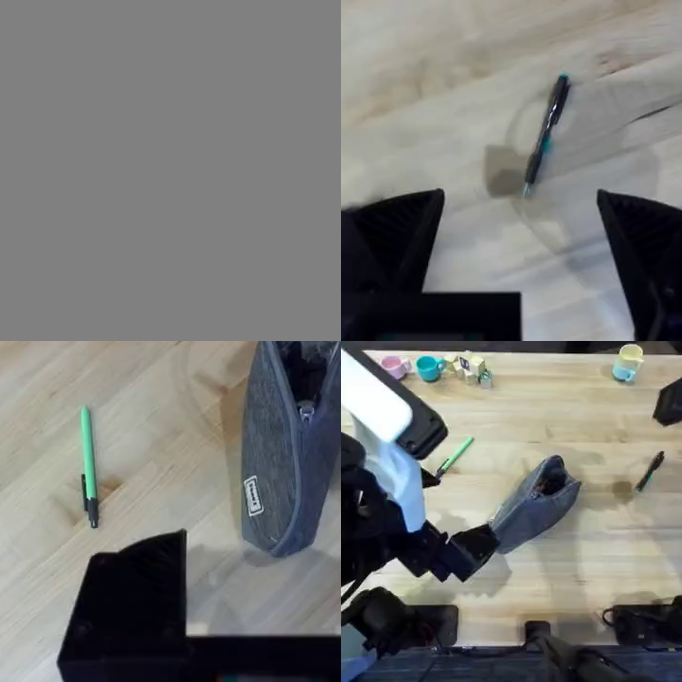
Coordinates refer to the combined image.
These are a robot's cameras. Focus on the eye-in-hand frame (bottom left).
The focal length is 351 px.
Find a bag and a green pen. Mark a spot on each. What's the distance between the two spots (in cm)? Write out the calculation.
Bag: at (295, 461), depth: about 29.6 cm
Green pen: at (88, 465), depth: about 39.9 cm
Offset in the image plane: about 20.4 cm
Depth offset = 39.9 - 29.6 = 10.3 cm
Total distance = sqrt(offset in the image plane^2 + depth offset^2) = sqrt(20.4^2 + 10.3^2) = 22.9 cm
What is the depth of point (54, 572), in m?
0.386
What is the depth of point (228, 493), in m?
0.389
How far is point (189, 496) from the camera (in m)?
0.392
